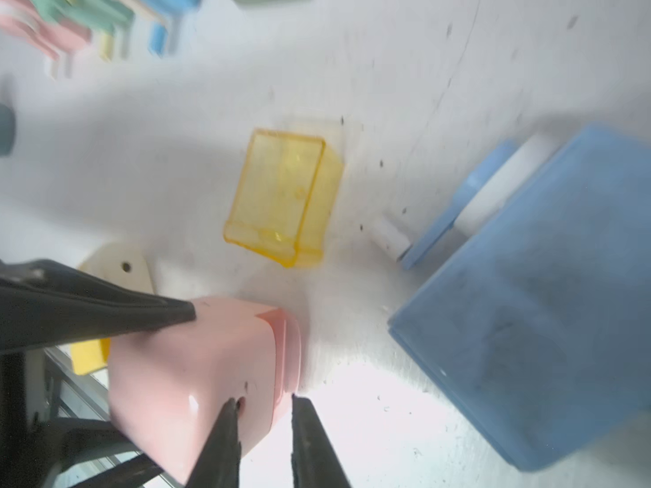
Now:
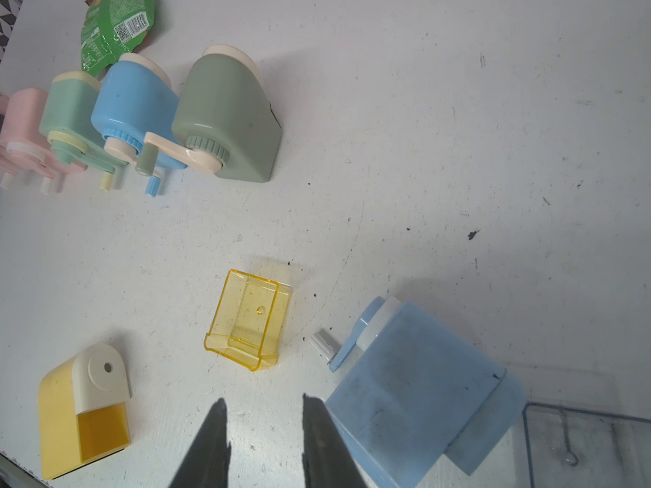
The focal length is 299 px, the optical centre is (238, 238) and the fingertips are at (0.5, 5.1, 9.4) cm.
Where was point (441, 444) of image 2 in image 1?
[628, 383]
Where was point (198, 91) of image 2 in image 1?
out of view
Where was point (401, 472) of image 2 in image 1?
[542, 426]
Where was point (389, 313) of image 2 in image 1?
[533, 160]
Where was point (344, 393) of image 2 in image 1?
[435, 296]
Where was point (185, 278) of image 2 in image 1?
[204, 158]
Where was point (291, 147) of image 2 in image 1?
out of view
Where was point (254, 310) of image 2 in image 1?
[287, 186]
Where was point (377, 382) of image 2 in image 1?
[506, 276]
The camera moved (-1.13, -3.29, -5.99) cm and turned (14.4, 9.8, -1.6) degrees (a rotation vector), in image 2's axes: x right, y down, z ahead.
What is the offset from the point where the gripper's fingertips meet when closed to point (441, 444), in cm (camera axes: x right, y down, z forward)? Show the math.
In image 1: (628, 383)
Lens distortion: small
Corrected for the turn = (628, 383) rotated by (-14.4, -9.8, 1.6) degrees = (555, 460)
Disparity in x = 555 - 441 = 114 px
Pixels from centre = 555 - 238 = 317 px
Depth = (focal length × move right - pixels from centre × move ahead) / disparity = (299 × (-1.13) - 317 × (-5.99)) / 114 = (-337.87 - (-1898.83)) / 114 = 1560.96 / 114 = 13.7 cm
Right of the camera ≈ 9.3 cm
Down from the camera ≈ 8.8 cm
From the fingertips = (right, down, depth) - fingertips = (9.3, 8.8, 13.7) - (0.5, 5.1, 9.4) = (8.8, 3.7, 4.3) cm
Between the fingers? no
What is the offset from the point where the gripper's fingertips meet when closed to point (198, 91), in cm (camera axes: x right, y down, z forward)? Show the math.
In image 1: out of view, so can't triangulate
Depth ≈ 20.4 cm
Right of the camera ≈ -2.8 cm
Down from the camera ≈ -9.4 cm
From the fingertips = (right, down, depth) - fingertips = (-2.8, -9.4, 20.4) - (0.5, 5.1, 9.4) = (-3.3, -14.5, 11.0) cm
Between the fingers? no
